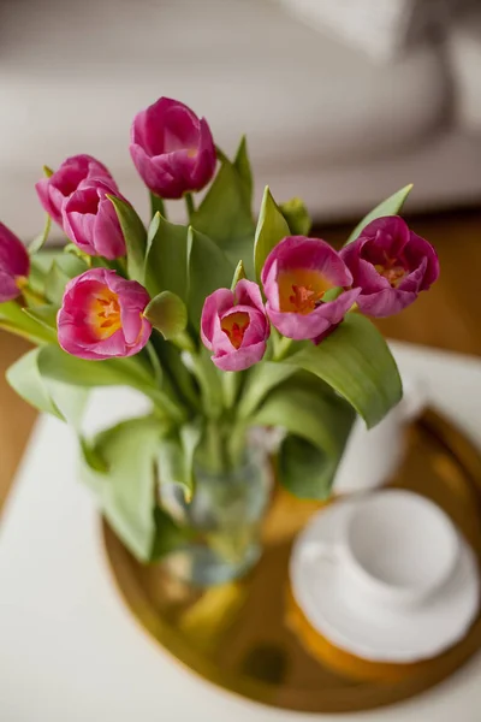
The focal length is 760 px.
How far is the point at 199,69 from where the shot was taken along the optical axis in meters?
1.31

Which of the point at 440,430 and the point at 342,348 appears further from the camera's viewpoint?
the point at 440,430

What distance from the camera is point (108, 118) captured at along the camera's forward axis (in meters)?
1.28

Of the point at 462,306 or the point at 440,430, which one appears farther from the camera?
the point at 462,306

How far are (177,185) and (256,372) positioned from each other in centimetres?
16

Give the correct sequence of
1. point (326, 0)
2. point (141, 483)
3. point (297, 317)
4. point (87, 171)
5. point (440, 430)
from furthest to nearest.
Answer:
point (326, 0)
point (440, 430)
point (141, 483)
point (87, 171)
point (297, 317)

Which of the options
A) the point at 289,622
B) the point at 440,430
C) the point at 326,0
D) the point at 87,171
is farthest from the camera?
the point at 326,0

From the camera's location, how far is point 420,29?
134cm

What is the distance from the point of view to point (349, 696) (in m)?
0.71

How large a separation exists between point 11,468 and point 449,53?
108cm

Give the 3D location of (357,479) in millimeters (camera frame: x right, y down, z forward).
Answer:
(130, 131, 840)

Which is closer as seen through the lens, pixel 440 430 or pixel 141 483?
pixel 141 483

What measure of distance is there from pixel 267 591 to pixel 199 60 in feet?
3.09

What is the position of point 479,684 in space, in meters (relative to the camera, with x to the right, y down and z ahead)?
(0.23, 0.31, 0.72)

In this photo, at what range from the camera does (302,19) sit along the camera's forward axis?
1.41 metres

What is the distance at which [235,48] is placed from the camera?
136cm

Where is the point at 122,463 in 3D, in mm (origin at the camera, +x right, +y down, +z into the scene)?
(-100, 86, 639)

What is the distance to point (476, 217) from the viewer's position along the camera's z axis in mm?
1752

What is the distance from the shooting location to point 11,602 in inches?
30.8

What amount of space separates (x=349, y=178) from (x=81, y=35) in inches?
22.4

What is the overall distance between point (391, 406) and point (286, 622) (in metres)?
0.35

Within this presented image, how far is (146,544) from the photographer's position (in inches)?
26.4

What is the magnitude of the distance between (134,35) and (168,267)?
101 cm
